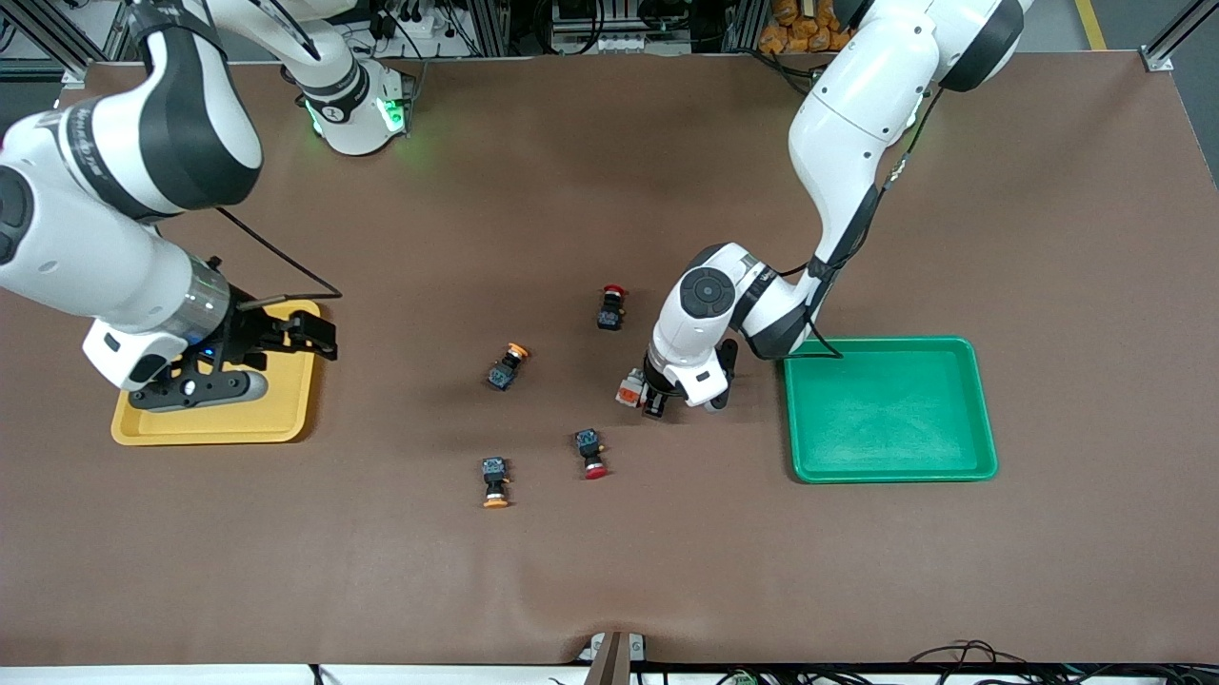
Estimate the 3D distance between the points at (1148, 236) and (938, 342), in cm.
49.7
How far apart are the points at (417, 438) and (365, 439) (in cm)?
9.2
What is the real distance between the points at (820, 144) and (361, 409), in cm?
85.3
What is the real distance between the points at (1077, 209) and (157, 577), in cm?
177.7
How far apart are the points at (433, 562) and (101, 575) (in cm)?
53.6
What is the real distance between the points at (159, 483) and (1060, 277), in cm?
165.7
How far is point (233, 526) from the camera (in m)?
1.029
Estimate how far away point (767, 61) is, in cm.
133.7
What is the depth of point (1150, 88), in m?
1.318
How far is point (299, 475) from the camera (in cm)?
105.9
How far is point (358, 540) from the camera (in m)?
1.017
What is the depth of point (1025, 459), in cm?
104.7
